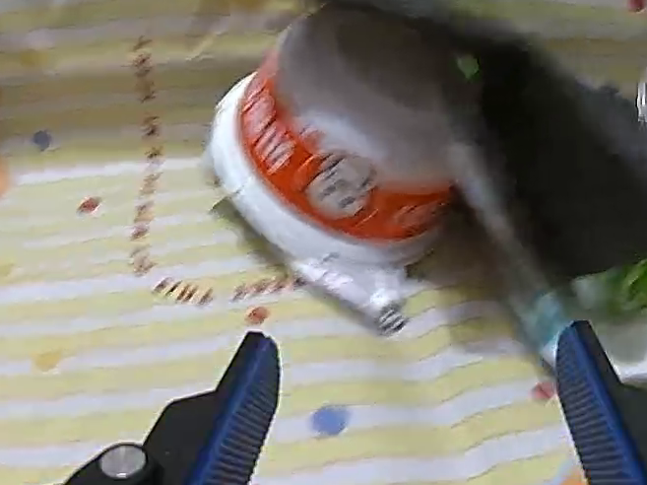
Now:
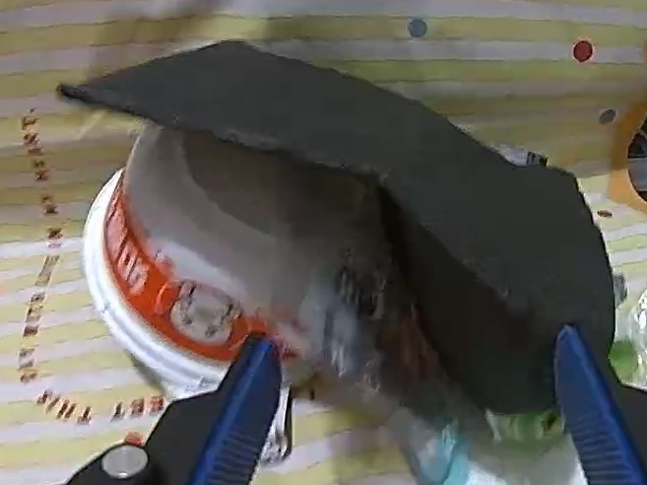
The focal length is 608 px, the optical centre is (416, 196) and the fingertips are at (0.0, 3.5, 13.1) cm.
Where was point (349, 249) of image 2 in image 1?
[464, 143]
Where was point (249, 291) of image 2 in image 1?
[389, 162]
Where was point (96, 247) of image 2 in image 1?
[228, 138]
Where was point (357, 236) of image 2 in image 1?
[473, 130]
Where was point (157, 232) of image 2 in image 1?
[308, 108]
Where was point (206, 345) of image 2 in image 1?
[338, 218]
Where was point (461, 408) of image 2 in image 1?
[560, 280]
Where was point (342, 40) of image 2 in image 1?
out of view
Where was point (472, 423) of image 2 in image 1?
[570, 291]
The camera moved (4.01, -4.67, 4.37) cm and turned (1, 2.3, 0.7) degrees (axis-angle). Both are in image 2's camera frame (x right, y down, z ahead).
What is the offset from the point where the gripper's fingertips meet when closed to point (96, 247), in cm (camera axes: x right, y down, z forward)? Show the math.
Match in image 1: (228, 138)
Lens distortion: too large to triangulate
Depth by eye ≈ 25.3 cm
Right of the camera ≈ -14.8 cm
Down from the camera ≈ 2.4 cm
Offset = (right, down, depth) - fingertips = (-14.8, 2.4, 25.3) - (0.0, 3.5, 13.1) = (-14.8, -1.1, 12.2) cm
Between the fingers? no
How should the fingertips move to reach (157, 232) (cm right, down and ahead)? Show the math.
Match in image 1: (308, 108)
Lens distortion: too large to triangulate
Depth by eye ≈ 22.2 cm
Right of the camera ≈ -10.1 cm
Down from the camera ≈ 1.4 cm
Offset = (right, down, depth) - fingertips = (-10.1, 1.4, 22.2) - (0.0, 3.5, 13.1) = (-10.1, -2.1, 9.1) cm
Between the fingers? no
